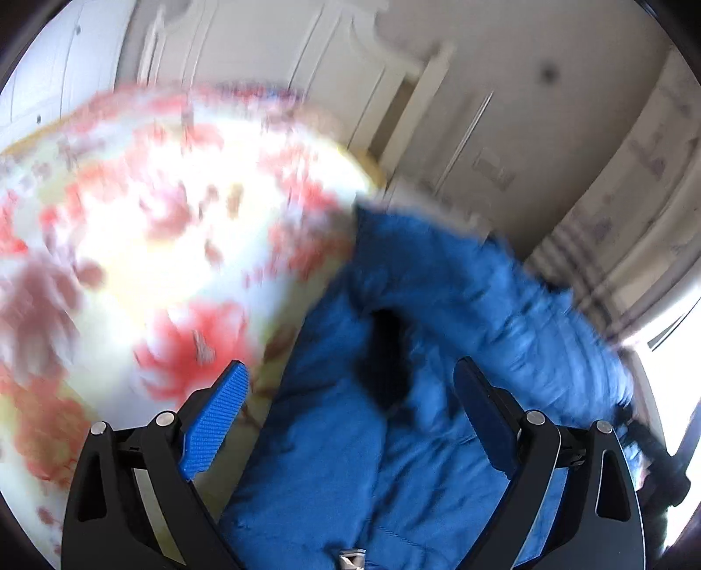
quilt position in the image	(132, 241)
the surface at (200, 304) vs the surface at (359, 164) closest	The surface at (200, 304)
